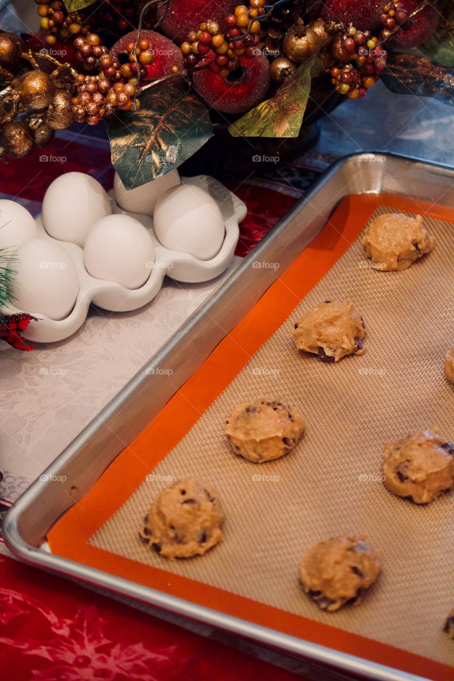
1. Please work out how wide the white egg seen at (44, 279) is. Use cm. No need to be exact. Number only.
4
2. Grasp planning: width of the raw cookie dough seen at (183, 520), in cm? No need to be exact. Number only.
5
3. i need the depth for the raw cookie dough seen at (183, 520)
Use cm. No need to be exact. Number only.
58
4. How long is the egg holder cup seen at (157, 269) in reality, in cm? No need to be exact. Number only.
16
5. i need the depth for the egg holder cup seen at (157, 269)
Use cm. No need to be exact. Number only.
71
